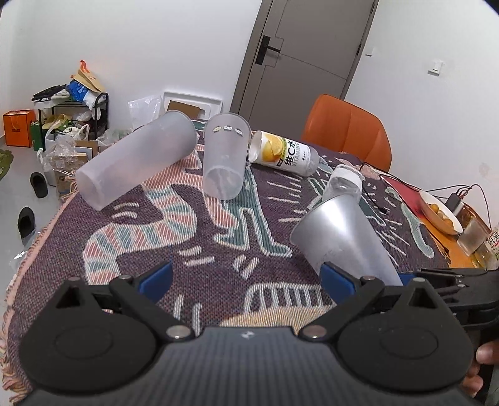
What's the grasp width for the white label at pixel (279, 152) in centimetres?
5.5 centimeters.

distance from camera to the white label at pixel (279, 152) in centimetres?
38.9 centimeters.

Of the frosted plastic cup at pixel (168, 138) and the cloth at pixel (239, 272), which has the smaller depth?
The cloth.

